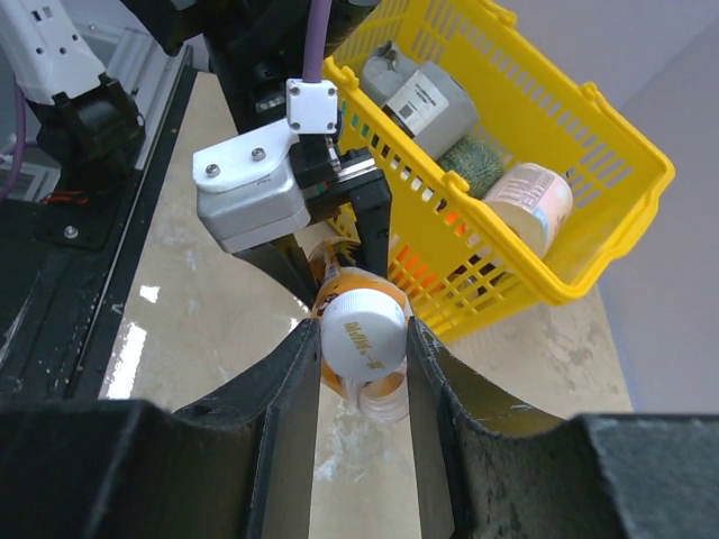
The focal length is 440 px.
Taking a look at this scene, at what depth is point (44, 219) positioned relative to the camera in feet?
1.625

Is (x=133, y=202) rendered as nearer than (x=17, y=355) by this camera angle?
No

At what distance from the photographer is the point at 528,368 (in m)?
0.625

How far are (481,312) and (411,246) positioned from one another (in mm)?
108

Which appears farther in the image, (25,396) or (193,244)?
(193,244)

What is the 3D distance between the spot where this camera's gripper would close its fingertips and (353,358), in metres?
0.011

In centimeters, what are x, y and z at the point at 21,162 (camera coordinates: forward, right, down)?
(52.1, -41.4, -13.6)

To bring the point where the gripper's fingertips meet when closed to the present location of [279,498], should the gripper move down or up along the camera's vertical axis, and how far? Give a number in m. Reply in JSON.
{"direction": "down", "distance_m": 0.017}

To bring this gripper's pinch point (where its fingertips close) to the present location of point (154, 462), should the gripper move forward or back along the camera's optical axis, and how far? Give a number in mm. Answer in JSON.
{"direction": "back", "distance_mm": 113}

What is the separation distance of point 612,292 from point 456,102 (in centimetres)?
43.1

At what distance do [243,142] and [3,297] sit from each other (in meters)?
0.420

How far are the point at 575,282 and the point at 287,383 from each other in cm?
36.1

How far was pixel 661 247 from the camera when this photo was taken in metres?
0.670

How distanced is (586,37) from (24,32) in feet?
2.374

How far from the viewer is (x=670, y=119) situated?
0.692 metres

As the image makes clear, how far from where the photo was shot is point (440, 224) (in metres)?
0.450

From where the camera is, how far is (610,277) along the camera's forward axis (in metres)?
0.750

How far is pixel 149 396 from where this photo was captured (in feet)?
1.492

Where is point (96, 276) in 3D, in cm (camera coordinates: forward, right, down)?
(49.2, -30.6, 0.1)

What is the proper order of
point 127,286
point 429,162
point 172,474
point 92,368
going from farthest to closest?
point 127,286
point 92,368
point 429,162
point 172,474

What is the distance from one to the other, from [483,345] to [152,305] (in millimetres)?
429

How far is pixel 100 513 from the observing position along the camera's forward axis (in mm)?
30

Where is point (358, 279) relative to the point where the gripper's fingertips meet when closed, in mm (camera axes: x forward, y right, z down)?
(74, -3, -17)

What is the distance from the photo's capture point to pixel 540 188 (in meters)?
0.551

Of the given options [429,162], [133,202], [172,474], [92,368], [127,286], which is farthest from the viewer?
[133,202]

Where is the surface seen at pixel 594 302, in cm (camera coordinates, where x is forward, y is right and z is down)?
(73.2, 37.7, 4.4)

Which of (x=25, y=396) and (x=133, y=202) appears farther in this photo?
(x=133, y=202)
